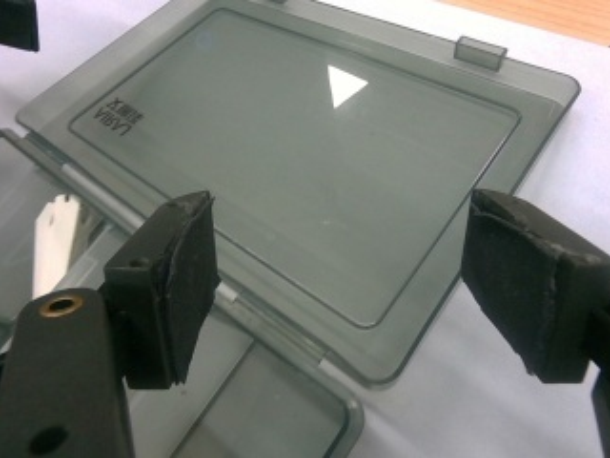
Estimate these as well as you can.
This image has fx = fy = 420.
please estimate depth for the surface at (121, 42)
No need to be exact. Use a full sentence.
The surface at (121, 42) sits 25 cm from the camera.
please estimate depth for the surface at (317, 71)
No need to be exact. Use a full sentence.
The surface at (317, 71) sits 20 cm from the camera.
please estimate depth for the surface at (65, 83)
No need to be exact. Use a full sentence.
The surface at (65, 83) sits 25 cm from the camera.
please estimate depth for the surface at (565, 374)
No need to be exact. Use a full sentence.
The surface at (565, 374) sits 7 cm from the camera.
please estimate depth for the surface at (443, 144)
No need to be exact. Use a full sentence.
The surface at (443, 144) sits 17 cm from the camera.
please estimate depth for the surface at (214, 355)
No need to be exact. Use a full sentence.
The surface at (214, 355) sits 15 cm from the camera.
